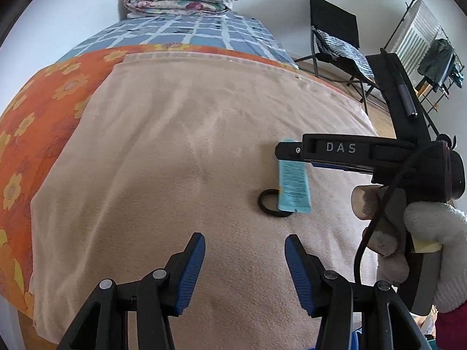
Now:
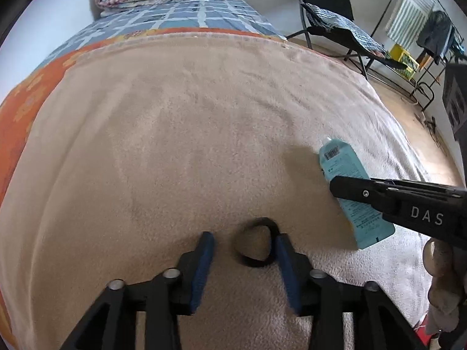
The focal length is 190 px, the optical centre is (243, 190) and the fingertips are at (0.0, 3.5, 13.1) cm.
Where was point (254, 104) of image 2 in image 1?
[278, 122]
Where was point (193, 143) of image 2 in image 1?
[242, 142]
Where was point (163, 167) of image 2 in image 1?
[224, 154]
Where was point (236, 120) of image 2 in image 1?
[267, 131]
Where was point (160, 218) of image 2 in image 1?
[224, 184]
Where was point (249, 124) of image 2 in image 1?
[276, 135]
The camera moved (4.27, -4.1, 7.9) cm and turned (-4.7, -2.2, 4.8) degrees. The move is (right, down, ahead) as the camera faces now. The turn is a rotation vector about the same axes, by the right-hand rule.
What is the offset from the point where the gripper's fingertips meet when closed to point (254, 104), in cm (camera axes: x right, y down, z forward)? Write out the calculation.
In image 1: (278, 122)
Lens distortion: too large to triangulate
Estimated depth ≈ 18.4 cm
Right of the camera ≈ 1.2 cm
Down from the camera ≈ -9.0 cm
From the fingertips = (right, down, depth) − fingertips = (1.2, -9.0, 18.4) − (0.0, 3.5, 13.1) = (1.2, -12.5, 5.3) cm
Would the fingertips close on that exact spot? no
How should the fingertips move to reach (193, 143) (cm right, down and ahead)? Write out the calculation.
In image 1: (242, 142)
Lens distortion: small
Without the rotation = (242, 142) rotated by (4.7, 2.2, -4.8) degrees = (245, 125)
Parallax in x = 245 − 193 = 52 px
Pixels from centre = 245 − 243 = 2 px
Depth = (focal length × move right − pixels from centre × move ahead) / parallax = (190 × 4.27 − 2 × 7.9) / 52 = (811.3 − 15.8) / 52 = 795.5 / 52 = 15.3 cm
Right of the camera ≈ -4.2 cm
Down from the camera ≈ -4.0 cm
From the fingertips = (right, down, depth) − fingertips = (-4.2, -4.0, 15.3) − (0.0, 3.5, 13.1) = (-4.2, -7.5, 2.2) cm
Would the fingertips close on that exact spot? no
